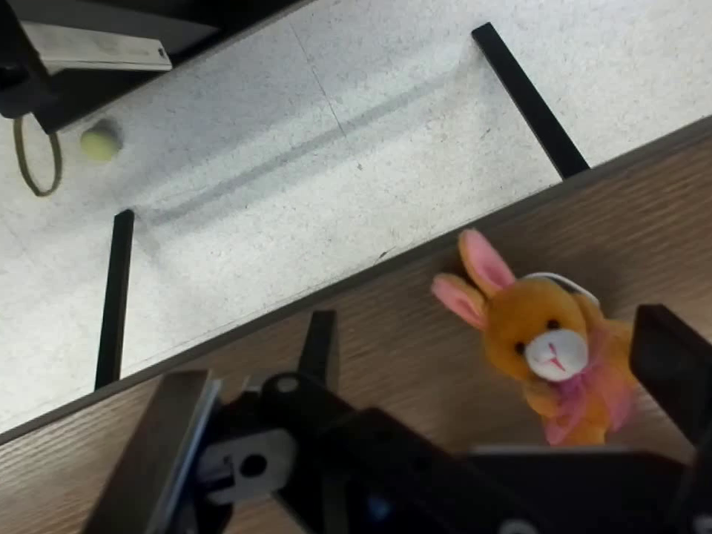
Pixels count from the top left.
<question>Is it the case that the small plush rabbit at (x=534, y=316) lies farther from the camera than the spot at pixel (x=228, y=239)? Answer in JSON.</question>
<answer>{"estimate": false}</answer>
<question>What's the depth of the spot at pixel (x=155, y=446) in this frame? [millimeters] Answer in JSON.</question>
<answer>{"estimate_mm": 96}</answer>
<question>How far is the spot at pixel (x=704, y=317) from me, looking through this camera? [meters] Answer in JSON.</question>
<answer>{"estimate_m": 0.199}</answer>
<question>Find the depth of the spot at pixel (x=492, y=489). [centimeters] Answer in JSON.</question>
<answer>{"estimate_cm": 7.4}</answer>
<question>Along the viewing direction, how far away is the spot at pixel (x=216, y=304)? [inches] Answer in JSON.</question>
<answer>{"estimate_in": 41.4}</answer>
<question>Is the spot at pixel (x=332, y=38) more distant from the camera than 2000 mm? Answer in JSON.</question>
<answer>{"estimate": false}</answer>
